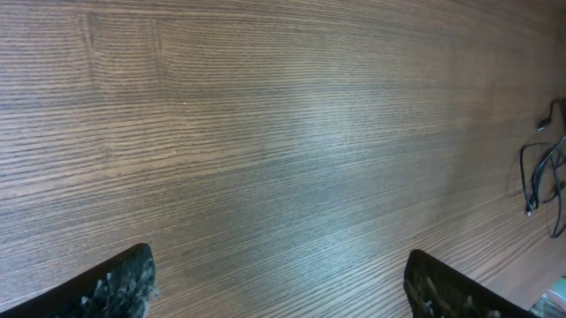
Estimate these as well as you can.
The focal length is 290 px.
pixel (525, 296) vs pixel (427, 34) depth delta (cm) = 26
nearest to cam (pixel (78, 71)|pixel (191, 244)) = pixel (78, 71)
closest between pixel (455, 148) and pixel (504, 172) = pixel (455, 148)
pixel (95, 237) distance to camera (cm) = 17
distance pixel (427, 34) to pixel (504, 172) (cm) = 29
